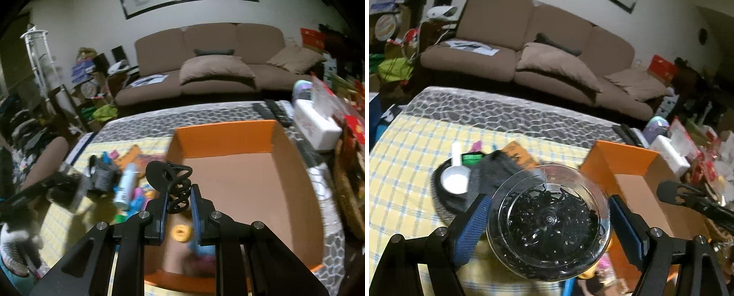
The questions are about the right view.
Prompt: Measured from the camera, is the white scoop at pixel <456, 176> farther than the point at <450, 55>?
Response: No

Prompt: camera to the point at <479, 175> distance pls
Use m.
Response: 0.211 meters

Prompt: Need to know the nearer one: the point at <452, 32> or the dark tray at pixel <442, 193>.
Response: The dark tray at pixel <442, 193>

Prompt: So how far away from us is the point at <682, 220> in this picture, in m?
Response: 0.326 meters

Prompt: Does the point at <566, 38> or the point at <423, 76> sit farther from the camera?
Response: The point at <566, 38>

